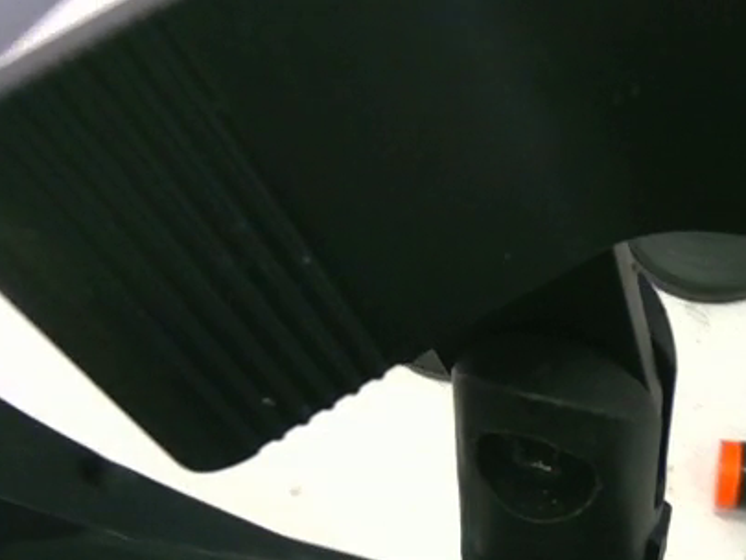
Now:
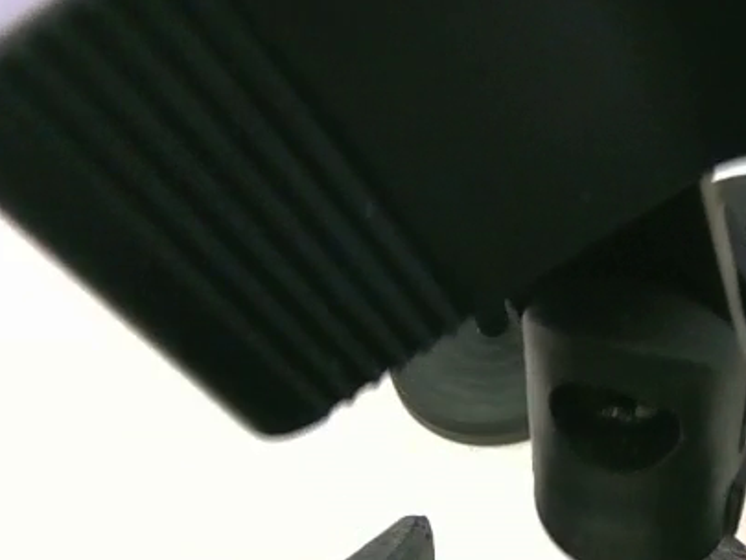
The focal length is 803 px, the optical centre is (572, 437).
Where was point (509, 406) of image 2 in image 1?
hidden
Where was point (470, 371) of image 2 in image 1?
hidden
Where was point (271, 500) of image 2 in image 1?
hidden
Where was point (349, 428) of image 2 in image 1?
hidden
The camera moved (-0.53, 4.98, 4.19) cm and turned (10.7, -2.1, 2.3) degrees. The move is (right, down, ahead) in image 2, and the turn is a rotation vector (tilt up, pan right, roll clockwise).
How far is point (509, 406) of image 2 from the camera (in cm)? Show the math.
Match in image 1: hidden, so can't triangulate
Estimated depth ≈ 38.0 cm
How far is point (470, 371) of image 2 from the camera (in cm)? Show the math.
Match in image 1: hidden, so can't triangulate
Estimated depth ≈ 39.0 cm
